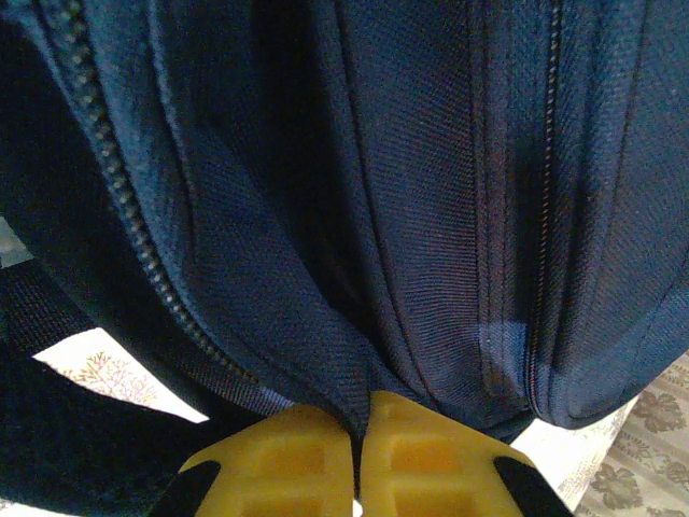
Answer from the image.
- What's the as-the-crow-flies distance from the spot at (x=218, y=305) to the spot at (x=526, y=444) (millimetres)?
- 436 millimetres
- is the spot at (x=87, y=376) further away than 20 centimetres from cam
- no
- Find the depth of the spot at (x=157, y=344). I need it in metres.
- 0.073 metres
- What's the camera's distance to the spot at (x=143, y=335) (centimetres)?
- 7.2 centimetres
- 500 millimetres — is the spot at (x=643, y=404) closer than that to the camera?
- no
